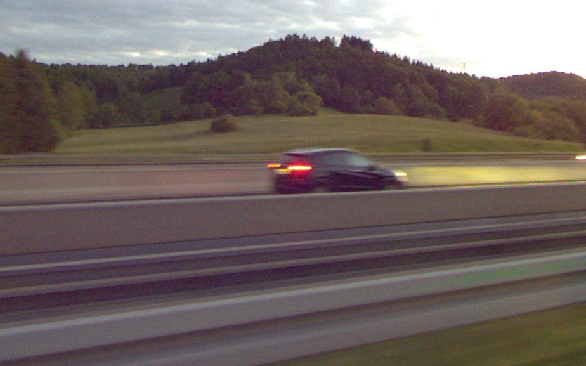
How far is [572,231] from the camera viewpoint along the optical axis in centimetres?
933

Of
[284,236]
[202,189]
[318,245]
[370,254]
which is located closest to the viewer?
[284,236]

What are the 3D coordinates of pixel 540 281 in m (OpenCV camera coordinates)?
(1.54, 0.58, 4.03)

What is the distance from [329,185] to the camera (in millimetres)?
17560

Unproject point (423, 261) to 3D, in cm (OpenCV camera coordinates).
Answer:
(152, 87, 745)

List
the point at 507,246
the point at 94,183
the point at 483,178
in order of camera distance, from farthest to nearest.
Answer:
the point at 483,178 → the point at 94,183 → the point at 507,246

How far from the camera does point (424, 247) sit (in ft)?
24.3

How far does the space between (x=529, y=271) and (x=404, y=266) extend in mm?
3112

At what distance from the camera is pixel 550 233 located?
9101 millimetres

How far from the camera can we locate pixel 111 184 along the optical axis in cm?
1840

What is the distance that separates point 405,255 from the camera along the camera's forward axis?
273 inches

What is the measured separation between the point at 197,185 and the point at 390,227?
54.6 ft

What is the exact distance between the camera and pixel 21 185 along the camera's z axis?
670 inches

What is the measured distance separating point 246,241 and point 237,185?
12892 mm

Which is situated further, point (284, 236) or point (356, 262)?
point (356, 262)

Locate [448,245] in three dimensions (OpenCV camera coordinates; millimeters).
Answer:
(1917, 727, 7908)

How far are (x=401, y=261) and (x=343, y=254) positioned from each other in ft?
2.07

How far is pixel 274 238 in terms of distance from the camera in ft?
10.3

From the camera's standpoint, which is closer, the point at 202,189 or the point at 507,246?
the point at 507,246

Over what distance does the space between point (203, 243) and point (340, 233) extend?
88 centimetres

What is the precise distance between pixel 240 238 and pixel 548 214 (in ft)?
7.80

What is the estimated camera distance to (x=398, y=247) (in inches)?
283

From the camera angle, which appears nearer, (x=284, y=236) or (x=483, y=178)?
(x=284, y=236)
